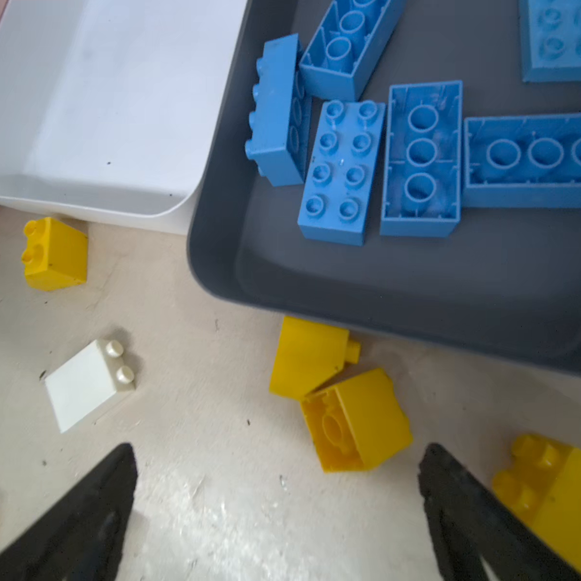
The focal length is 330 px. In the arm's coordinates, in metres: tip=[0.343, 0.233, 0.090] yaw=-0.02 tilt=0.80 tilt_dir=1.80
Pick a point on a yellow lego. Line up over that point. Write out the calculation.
Yellow lego: at (357, 420)
Going straight down, the gripper lands at: (311, 442)
Error right in the picture ≈ 0.023 m
Error up in the picture ≈ 0.011 m
Picture right, in the arm's axes = (cos(yaw), sin(yaw)) = (cos(-0.02), sin(-0.02)) = (1.000, -0.020)
Picture up, in the arm's axes = (-sin(yaw), cos(yaw)) = (0.020, 1.000)
Move = error right × picture right + error up × picture up = 0.023 × (1.000, -0.020) + 0.011 × (0.020, 1.000) = (0.023, 0.011) m
Target = tip + move = (0.343, 0.233) + (0.023, 0.011) = (0.366, 0.244) m
Distance to move = √(0.023² + 0.011²) = 0.025 m
Lined up already (within 0.02 m)? 0.025 ≥ 0.02, so no
